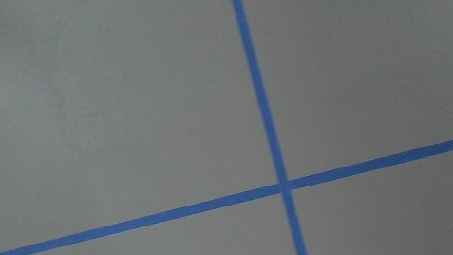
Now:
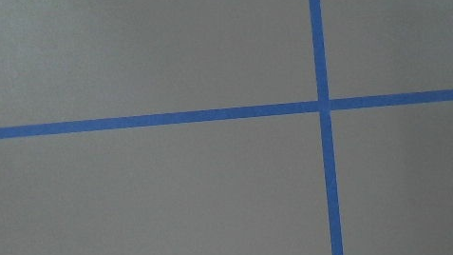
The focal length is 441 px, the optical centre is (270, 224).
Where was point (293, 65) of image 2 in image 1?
[252, 155]
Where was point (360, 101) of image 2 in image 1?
[316, 178]
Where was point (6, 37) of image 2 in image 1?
[20, 171]
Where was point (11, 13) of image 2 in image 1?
[20, 150]
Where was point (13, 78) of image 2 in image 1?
[31, 203]
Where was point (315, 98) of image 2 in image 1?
[276, 181]
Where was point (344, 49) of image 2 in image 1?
[295, 132]
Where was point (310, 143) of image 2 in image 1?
[276, 222]
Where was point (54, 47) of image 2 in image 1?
[57, 172]
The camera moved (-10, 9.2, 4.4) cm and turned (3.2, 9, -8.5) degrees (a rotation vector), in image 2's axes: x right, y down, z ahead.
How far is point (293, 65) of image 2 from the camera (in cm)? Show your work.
In image 1: (252, 155)
Lens distortion: small
Corrected for the turn = (252, 155) rotated by (-3.2, -9, 8.5) degrees = (191, 172)
Shift in y = 172 - 65 = 107 px
Pixels from centre = 172 - 224 = -52 px
Depth = (focal length × move down - pixels from centre × move ahead) / shift = (441 × 9.2 - (-52) × 4.4) / 107 = (4057.2 - (-228.8)) / 107 = 4286 / 107 = 40.1 cm
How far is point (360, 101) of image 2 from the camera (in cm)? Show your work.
In image 1: (316, 178)
Lens distortion: small
Corrected for the turn = (316, 178) rotated by (-3.2, -9, 8.5) degrees = (251, 205)
Shift in x = 251 - 360 = -109 px
Pixels from centre = 251 - 270 = -19 px
Depth = (focal length × move right - pixels from centre × move ahead) / shift = (441 × (-10) - (-19) × 4.4) / (-109) = (-4410 - (-83.6)) / (-109) = -4326.4 / (-109) = 39.7 cm
